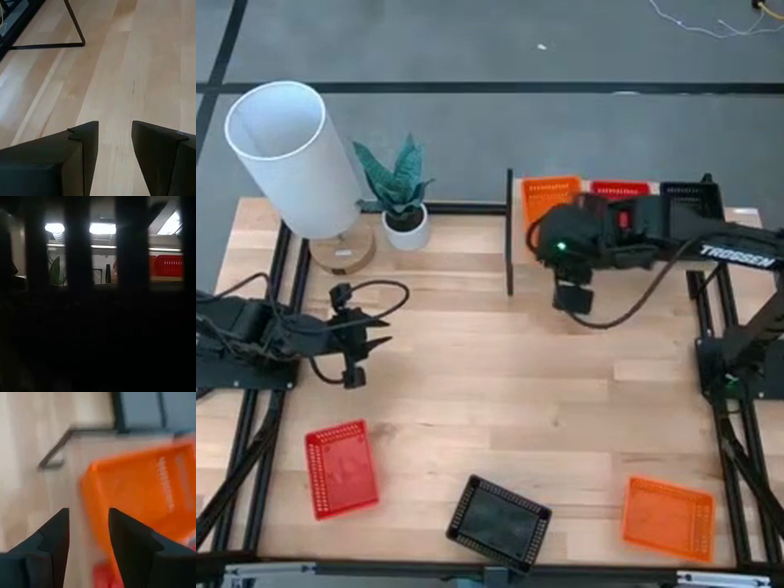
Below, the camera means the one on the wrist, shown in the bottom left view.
distance camera to the spot at pixel (19, 426):
326 millimeters
the spot at pixel (62, 513) depth estimate:
97 millimeters
the spot at pixel (115, 448) z distance from camera:
445 millimeters
camera depth of the spot at pixel (182, 550):
67 millimeters
the spot at pixel (115, 448) → the spot at pixel (62, 513) length:
372 millimeters
camera depth of the spot at pixel (122, 417):
452 millimeters
the spot at pixel (47, 425) ↔ the spot at pixel (9, 475) distance:
132 millimeters
the spot at pixel (9, 475) depth:
312 millimeters
